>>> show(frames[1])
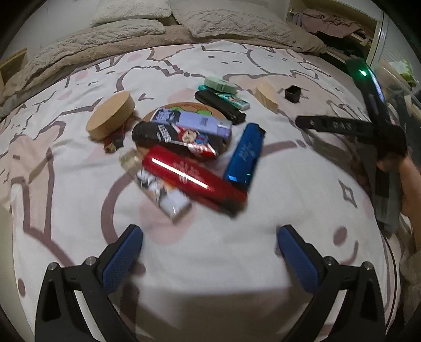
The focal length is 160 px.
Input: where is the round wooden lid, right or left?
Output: left
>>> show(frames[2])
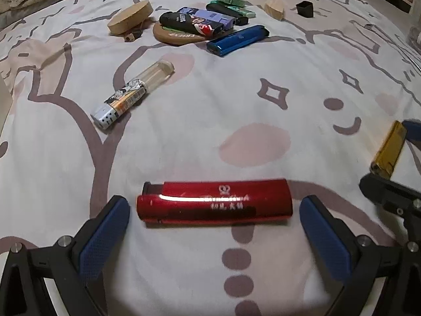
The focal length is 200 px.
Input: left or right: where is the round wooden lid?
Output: left
